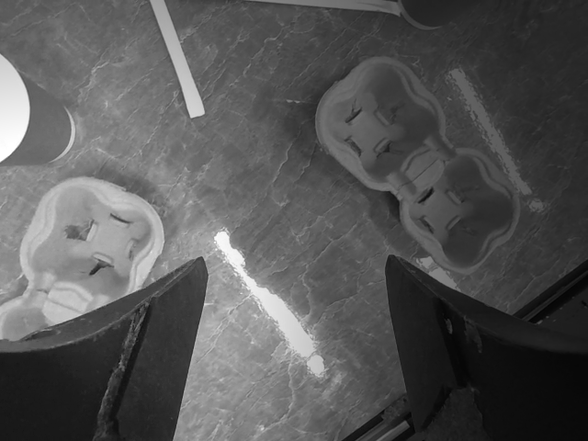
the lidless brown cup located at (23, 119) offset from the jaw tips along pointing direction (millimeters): 131
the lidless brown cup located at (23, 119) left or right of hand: left
